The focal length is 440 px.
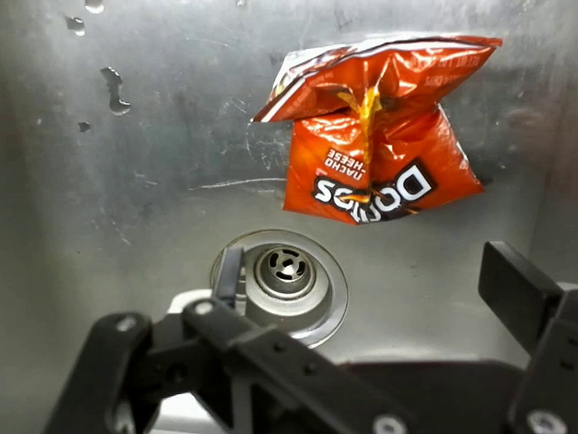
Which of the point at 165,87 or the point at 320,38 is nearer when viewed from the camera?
the point at 320,38

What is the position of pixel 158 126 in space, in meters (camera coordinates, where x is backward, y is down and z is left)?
(-0.316, -0.066, 0.095)

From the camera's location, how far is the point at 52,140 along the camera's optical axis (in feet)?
1.06

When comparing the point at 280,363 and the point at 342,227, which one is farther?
the point at 342,227

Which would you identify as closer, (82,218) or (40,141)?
(40,141)

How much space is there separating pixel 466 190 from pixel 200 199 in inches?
7.44

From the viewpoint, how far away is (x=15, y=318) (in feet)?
1.04

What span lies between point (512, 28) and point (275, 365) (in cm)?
26.3

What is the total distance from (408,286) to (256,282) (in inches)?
5.25

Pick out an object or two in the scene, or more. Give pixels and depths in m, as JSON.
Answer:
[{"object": "whole packet", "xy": [379, 138], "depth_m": 0.251}]

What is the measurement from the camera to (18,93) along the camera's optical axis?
12.04 inches

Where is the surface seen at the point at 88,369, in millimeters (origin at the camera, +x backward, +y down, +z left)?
(-91, 32, 42)

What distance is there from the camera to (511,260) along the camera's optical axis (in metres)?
0.14

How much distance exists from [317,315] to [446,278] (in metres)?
0.11

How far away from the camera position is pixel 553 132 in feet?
0.93

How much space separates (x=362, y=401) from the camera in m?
0.07

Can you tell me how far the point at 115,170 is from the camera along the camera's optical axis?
33.3 centimetres

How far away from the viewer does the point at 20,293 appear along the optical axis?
321 millimetres
